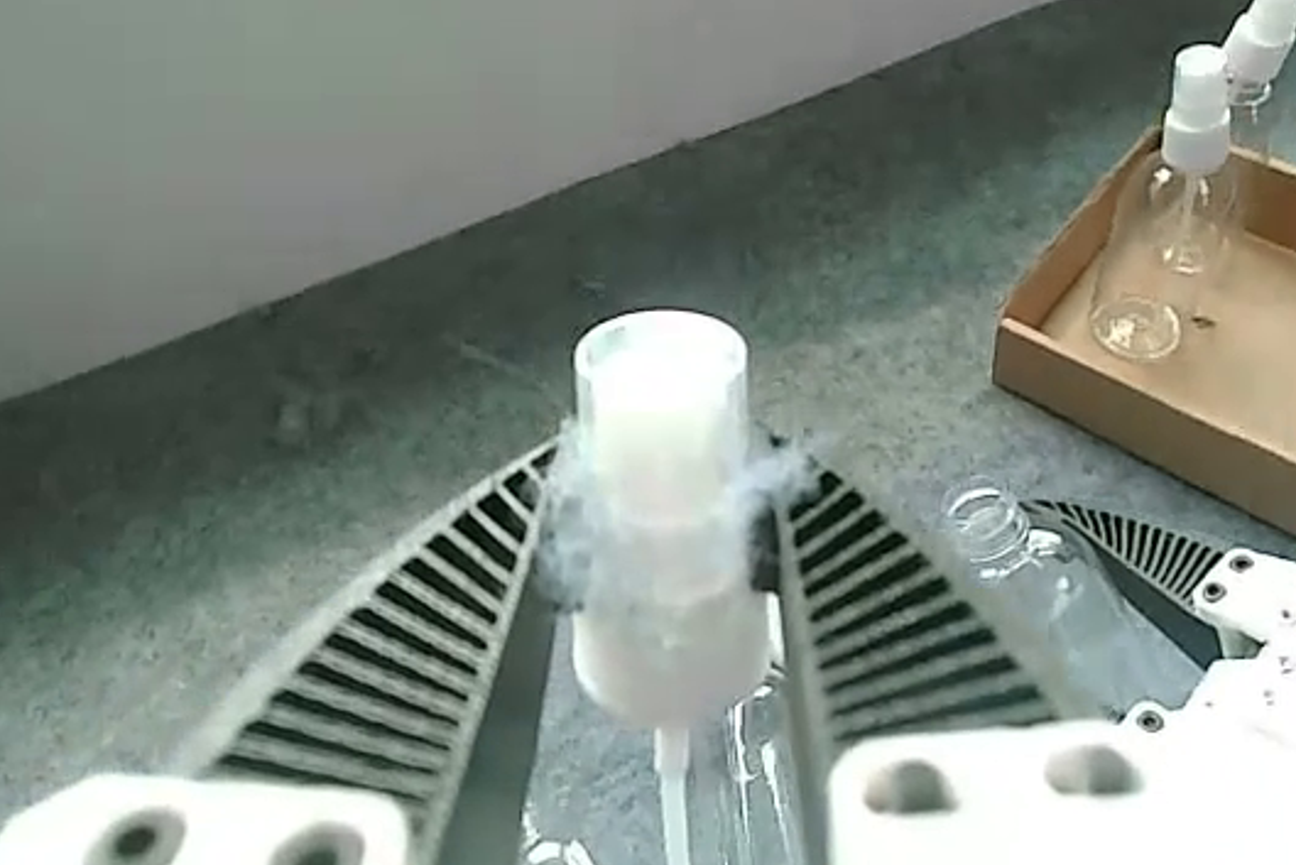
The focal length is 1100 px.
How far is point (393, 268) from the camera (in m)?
0.581
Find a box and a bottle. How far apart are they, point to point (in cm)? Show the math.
Box: pixel (1284, 405), depth: about 46.2 cm
Bottle: pixel (1177, 202), depth: about 43.4 cm
Difference in the image plane: about 10.1 cm
Depth difference = 46.2 - 43.4 = 2.8 cm
Total distance = sqrt(difference in the image plane^2 + depth difference^2) = sqrt(10.1^2 + 2.8^2) = 10.5 cm
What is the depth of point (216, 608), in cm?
45.8
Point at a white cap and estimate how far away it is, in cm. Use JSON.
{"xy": [1262, 35], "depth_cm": 42.7}
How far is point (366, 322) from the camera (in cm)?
55.8
